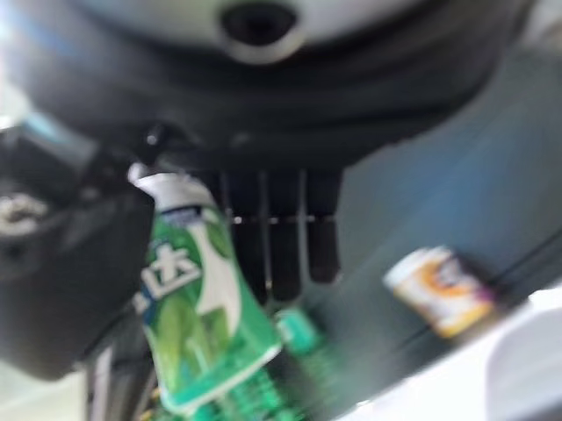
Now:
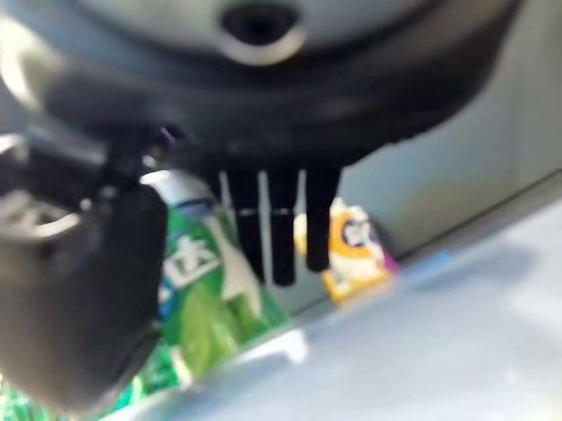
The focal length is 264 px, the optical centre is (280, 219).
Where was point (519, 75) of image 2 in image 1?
out of view
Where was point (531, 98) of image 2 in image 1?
out of view
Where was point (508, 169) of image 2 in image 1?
out of view
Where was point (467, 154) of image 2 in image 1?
[542, 193]
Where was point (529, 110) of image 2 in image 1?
out of view
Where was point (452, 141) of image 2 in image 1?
[525, 184]
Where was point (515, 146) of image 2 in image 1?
out of view
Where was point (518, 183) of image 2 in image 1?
out of view
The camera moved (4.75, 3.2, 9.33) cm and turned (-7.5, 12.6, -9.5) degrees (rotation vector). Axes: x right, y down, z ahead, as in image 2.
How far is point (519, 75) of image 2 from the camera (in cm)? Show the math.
Match in image 1: out of view, so can't triangulate
Depth by eye: about 21.7 cm
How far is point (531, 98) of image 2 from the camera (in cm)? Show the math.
Match in image 1: out of view, so can't triangulate
Depth by eye: about 21.3 cm
